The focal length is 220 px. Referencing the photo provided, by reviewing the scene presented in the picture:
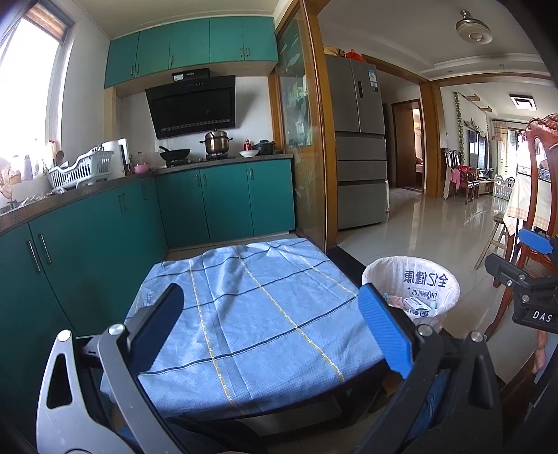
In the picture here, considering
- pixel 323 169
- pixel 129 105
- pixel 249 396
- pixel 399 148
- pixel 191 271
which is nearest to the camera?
pixel 249 396

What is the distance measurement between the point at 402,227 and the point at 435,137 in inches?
105.10

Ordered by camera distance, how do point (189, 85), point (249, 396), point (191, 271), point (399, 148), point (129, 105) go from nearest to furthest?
point (249, 396) → point (191, 271) → point (189, 85) → point (129, 105) → point (399, 148)

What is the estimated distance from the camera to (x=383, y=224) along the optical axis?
2232 millimetres

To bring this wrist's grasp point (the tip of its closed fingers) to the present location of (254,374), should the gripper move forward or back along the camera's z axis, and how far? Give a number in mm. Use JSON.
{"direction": "forward", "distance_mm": 132}

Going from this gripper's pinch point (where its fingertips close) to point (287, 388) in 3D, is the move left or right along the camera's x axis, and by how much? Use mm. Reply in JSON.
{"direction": "right", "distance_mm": 23}

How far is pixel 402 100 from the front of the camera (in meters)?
3.547

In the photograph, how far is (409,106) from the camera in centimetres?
358.1

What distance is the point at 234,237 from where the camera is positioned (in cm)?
204.3

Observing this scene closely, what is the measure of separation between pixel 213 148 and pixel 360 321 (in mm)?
1993

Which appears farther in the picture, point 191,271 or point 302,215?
point 302,215

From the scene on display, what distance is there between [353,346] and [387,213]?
2665mm

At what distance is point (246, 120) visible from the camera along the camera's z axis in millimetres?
2236

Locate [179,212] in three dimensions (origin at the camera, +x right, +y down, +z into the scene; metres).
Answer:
(-0.840, -0.113, 1.836)

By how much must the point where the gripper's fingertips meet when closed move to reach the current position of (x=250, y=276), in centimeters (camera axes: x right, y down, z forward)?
(-5.3, 10.0, 41.9)

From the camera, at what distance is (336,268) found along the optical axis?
1.801 ft

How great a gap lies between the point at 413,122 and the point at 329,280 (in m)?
5.529

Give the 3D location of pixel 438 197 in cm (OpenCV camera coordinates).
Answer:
(333.0, -54.3, 328.6)

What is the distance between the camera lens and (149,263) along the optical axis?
4.429 feet

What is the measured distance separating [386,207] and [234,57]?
8.042 ft

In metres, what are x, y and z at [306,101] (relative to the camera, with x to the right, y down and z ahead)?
(0.278, -0.960, 1.461)

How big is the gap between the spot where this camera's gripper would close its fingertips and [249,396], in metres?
0.226

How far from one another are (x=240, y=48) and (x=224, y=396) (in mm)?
2421

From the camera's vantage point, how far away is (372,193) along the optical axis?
6.850 feet

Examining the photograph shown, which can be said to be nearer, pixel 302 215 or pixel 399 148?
pixel 302 215

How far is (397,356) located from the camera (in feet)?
0.224
